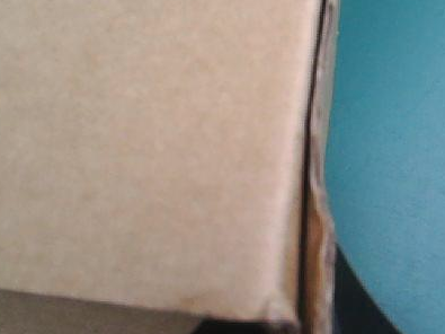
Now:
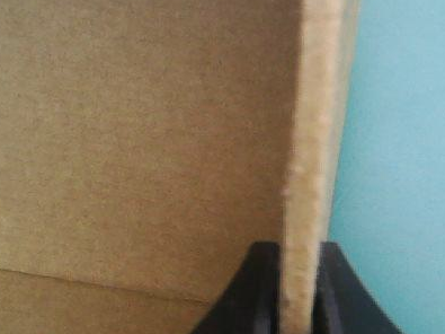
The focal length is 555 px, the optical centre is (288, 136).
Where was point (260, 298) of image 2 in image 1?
on the gripper
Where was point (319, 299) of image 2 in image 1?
on the gripper
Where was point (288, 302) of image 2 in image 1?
moved
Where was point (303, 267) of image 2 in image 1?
moved
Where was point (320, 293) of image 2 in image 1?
on the gripper
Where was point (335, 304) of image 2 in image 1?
on the gripper
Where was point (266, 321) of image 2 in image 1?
on the gripper
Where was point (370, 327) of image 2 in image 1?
on the gripper
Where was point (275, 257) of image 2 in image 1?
on the gripper
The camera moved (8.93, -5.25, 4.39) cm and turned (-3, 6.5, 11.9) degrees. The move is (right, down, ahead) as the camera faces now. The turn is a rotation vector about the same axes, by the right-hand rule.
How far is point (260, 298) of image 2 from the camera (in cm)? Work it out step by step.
Same point in image 1: it moves with the camera, so can't triangulate
Estimated depth ≈ 9.3 cm
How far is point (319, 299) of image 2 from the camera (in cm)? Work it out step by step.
Same point in image 1: it moves with the camera, so can't triangulate
Estimated depth ≈ 9.5 cm
